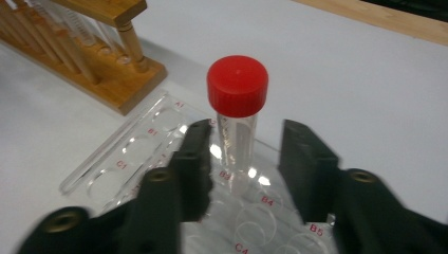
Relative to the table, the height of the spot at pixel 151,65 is 16 millimeters.
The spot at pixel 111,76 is 16 millimeters above the table.
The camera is 179 millimeters above the table.
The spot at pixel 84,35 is 27 millimeters above the table.
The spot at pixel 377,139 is 0 millimeters above the table.
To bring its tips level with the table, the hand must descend 82 millimeters.
